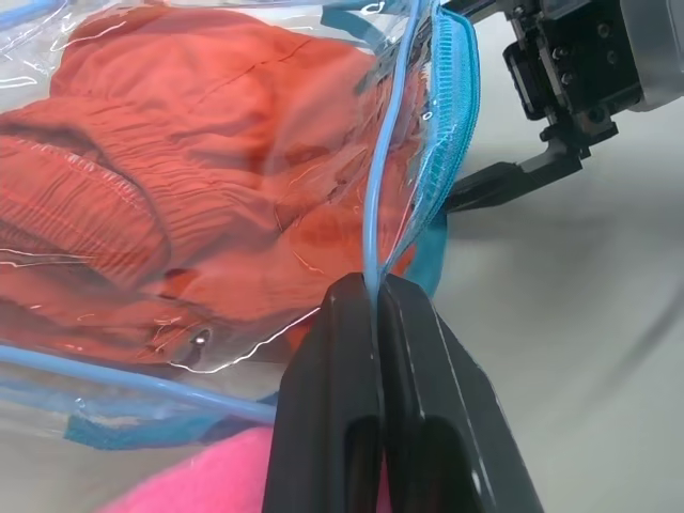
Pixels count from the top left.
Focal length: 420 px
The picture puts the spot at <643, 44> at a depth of 14.3 centimeters.
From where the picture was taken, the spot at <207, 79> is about 18.1 centimeters away.
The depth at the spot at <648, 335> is 17.7 centimeters.
